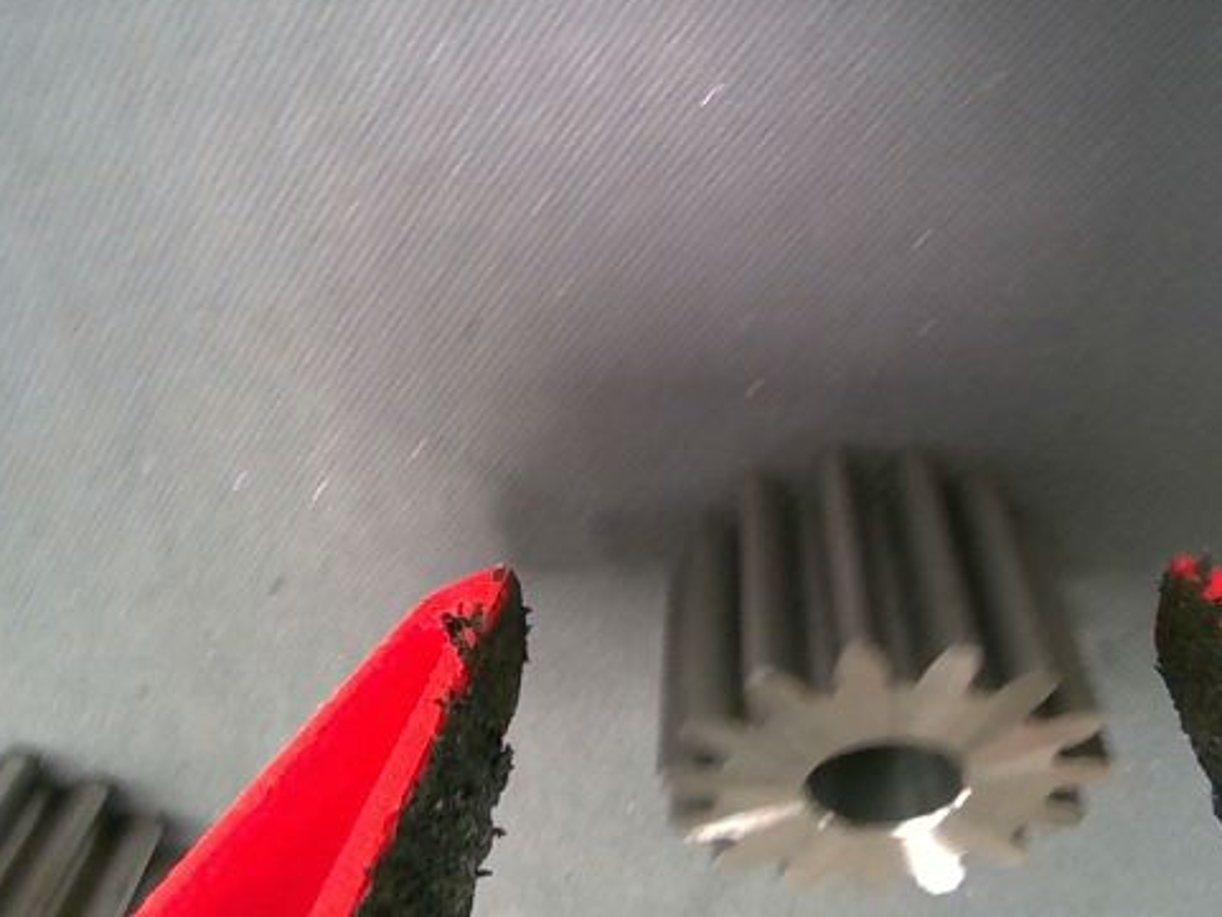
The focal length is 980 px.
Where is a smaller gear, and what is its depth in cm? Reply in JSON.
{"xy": [872, 679], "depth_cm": 8.1}
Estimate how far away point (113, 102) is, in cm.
7.5
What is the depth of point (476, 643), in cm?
7.6
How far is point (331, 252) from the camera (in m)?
0.08
